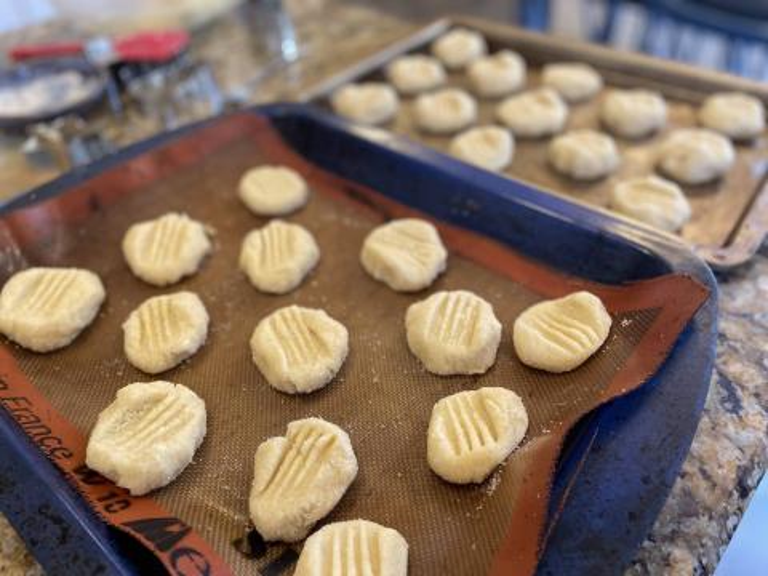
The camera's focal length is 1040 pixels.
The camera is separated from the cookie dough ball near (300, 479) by 0.42 metres.
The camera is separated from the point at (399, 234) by 0.49 metres.
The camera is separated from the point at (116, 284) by 0.50 metres.
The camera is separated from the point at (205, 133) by 0.54 metres.
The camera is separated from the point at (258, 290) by 0.49 metres.
